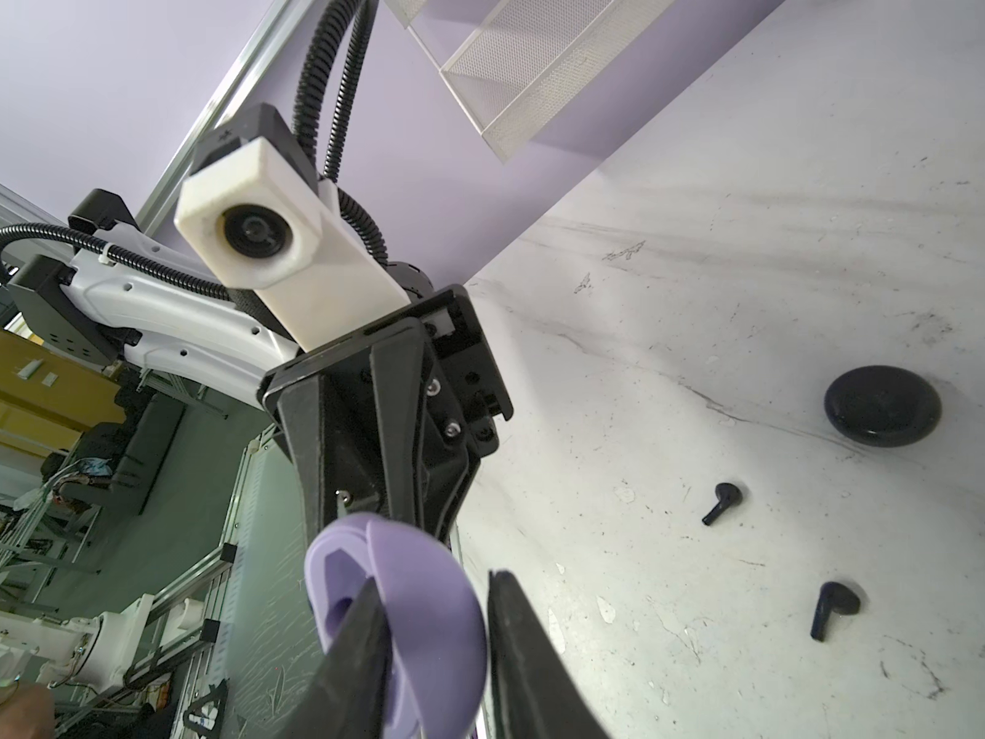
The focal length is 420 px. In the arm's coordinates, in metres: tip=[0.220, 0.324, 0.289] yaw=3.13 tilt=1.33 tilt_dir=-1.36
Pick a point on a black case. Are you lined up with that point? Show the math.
Black case: pixel (881, 406)
Going straight down, the gripper lands at: (733, 714)
Error right in the picture: about 0.147 m
Error up in the picture: about 0.124 m
Picture right, in the arm's axes = (cos(yaw), sin(yaw)) = (cos(3.13), sin(3.13)) = (-1.000, 0.012)
Picture up, in the arm's axes = (-sin(yaw), cos(yaw)) = (-0.012, -1.000)
Move = error right * picture right + error up * picture up = 0.147 * (-1.000, 0.012) + 0.124 * (-0.012, -1.000) = (-0.148, -0.122) m
New position = tip + move = (0.220, 0.324) + (-0.148, -0.122) = (0.072, 0.202) m
Distance to move = sqrt((-0.148)^2 + (-0.122)^2) = 0.192 m
Lined up (within 0.02 m)? 0.192 >= 0.02, so no
